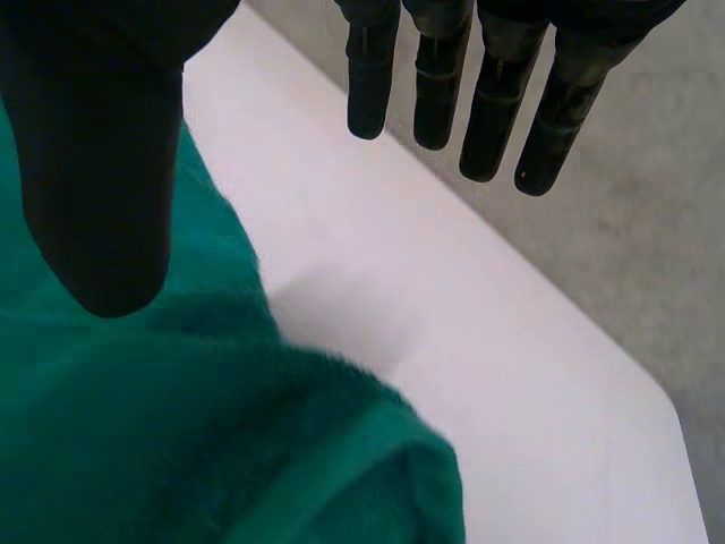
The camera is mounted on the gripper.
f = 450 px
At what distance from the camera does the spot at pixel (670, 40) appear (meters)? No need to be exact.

0.51 meters

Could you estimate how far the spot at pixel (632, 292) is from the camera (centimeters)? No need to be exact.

61 centimeters

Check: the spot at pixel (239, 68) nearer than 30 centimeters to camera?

no

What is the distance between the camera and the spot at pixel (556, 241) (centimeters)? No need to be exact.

63 centimeters

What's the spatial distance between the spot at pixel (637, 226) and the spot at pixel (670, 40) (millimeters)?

219 millimeters

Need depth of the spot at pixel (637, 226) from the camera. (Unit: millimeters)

580 millimeters

